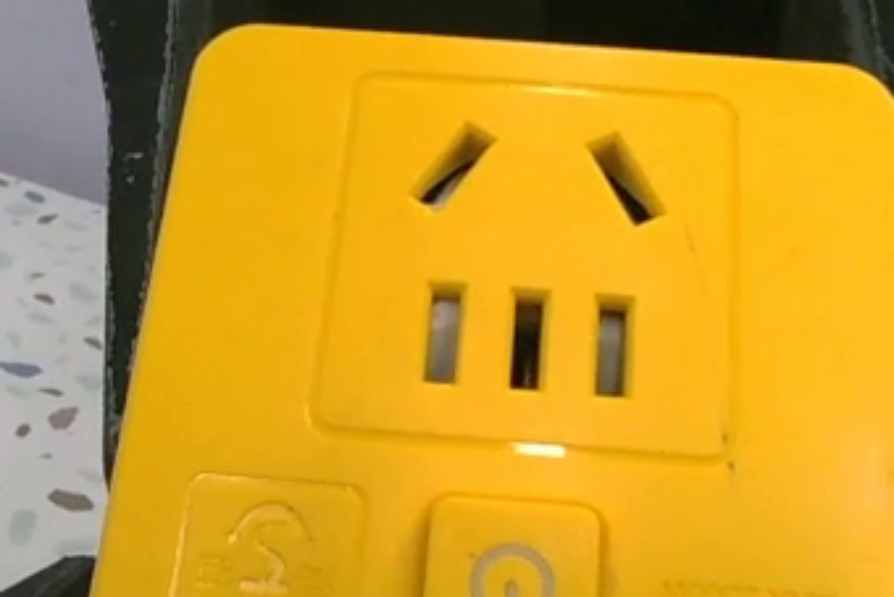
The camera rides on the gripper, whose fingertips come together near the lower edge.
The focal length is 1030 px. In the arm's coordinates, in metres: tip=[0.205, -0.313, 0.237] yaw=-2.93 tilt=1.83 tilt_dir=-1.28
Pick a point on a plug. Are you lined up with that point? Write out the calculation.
Plug: at (521, 453)
Spot straight below the gripper: below the picture
Error right in the picture ≈ -0.005 m
Error up in the picture ≈ -0.052 m, ignoring height (the point only appears above the landing spot because of the viewpoint)
Picture right, in the arm's axes = (cos(yaw), sin(yaw)) = (cos(-2.93), sin(-2.93)) = (-0.978, -0.210)
Picture up, in the arm's axes = (-sin(yaw), cos(yaw)) = (0.210, -0.978)
Move = error right × picture right + error up × picture up = -0.005 × (-0.978, -0.210) + (-0.052) × (0.210, -0.978) = (-0.006, 0.052) m
Target = tip + move = (0.205, -0.313) + (-0.006, 0.052) = (0.199, -0.261) m
Length of the move = √((-0.006)² + 0.052²) = 0.052 m
Lined up (within 0.02 m)? 0.052 ≥ 0.02, so no
